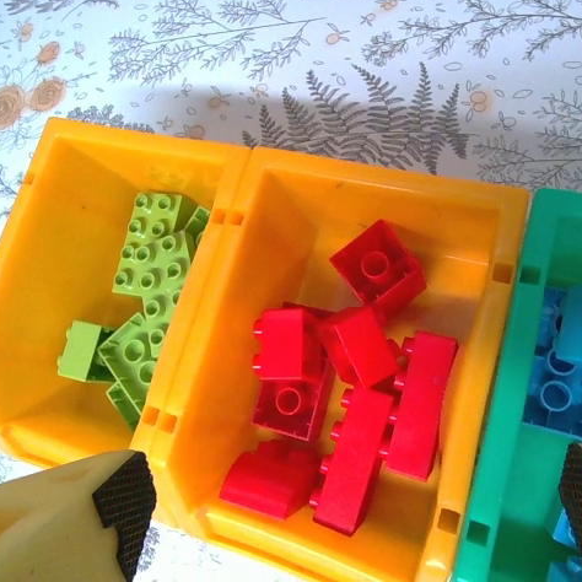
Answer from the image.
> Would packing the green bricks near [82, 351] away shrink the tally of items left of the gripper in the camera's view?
yes
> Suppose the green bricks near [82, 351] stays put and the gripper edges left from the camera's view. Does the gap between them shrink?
yes
